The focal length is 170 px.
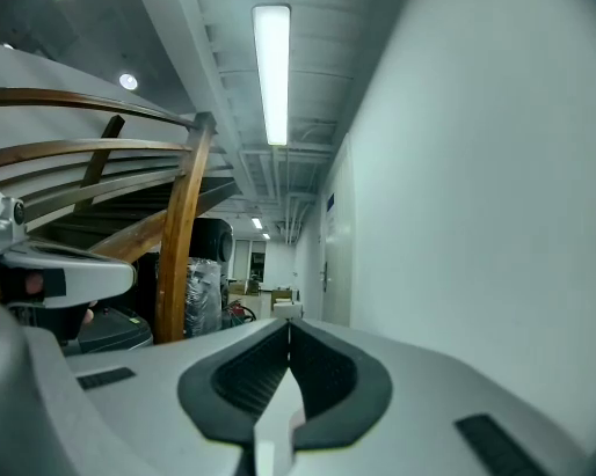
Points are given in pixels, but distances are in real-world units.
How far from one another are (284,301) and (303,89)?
4215mm

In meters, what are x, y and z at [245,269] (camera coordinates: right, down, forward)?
(-1.367, 0.819, 4.429)

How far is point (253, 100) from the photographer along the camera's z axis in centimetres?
132.5

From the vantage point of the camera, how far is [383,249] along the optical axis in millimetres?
757

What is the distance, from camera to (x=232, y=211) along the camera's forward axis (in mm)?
3547

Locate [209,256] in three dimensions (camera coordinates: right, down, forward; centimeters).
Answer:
(-119.1, 25.3, 220.5)

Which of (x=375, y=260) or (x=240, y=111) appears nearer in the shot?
(x=375, y=260)

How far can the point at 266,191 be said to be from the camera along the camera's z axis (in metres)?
3.11

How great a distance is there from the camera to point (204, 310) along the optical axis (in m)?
1.41

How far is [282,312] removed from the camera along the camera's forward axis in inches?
143.59

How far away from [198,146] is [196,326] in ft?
4.86

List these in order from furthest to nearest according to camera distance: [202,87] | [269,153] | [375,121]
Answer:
[269,153], [202,87], [375,121]

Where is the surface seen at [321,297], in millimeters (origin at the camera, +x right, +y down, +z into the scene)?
(273, 673, 1949)

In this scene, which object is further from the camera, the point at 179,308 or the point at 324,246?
the point at 324,246

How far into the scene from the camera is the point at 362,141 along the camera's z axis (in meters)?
0.99

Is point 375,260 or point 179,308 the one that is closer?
point 375,260

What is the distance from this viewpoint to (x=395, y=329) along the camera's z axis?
59.0 cm

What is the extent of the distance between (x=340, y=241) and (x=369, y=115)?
0.92 metres

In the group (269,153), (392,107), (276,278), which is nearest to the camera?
(392,107)

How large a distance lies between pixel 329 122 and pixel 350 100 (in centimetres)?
45.0

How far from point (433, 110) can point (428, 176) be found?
0.22 metres

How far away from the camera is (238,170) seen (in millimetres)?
2164

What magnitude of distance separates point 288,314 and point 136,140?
12.385 ft
